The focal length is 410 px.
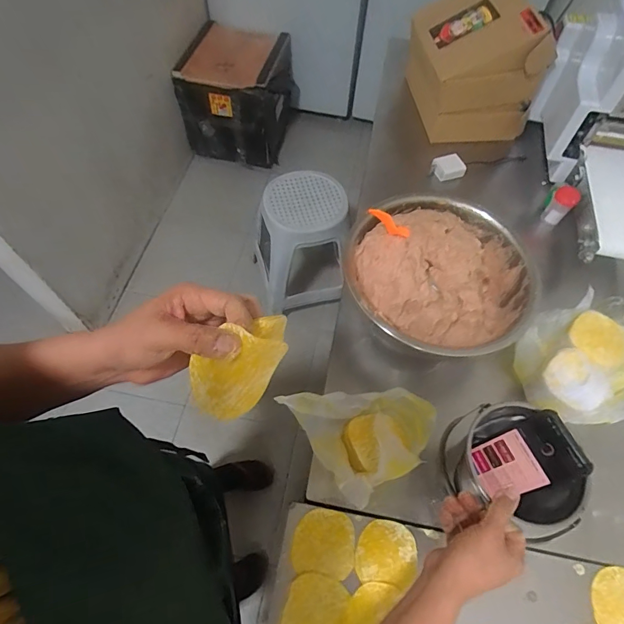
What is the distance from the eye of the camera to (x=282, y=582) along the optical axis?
50.7 cm

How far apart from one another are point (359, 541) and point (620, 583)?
331mm

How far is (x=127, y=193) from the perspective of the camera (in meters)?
1.620

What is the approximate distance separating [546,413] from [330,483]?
29.6 cm

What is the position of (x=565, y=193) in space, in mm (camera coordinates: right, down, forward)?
(479, -223, 767)

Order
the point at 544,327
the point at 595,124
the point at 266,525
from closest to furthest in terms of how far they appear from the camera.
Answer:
the point at 544,327 → the point at 595,124 → the point at 266,525

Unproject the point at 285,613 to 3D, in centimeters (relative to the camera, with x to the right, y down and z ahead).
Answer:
(-3.2, 36.3, 48.8)

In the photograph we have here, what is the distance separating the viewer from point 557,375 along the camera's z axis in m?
0.576

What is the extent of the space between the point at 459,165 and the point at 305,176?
61.7 centimetres

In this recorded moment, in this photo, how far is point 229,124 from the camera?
6.227ft

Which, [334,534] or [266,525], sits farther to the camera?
[266,525]

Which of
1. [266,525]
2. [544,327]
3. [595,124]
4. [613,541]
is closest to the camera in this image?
[613,541]

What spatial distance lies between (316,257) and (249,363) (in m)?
1.595

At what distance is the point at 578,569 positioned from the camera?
51.7 cm

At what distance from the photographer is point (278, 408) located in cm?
156.5

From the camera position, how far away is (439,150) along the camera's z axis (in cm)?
91.6

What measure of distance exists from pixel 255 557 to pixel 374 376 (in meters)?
0.875

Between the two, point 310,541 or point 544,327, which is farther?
point 544,327

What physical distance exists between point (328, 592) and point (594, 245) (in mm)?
684

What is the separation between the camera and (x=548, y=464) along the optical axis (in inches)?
18.76

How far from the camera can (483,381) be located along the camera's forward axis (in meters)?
0.663

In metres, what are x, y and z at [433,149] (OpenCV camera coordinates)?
(0.273, -0.365, 0.914)

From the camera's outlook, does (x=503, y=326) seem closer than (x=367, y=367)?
Yes
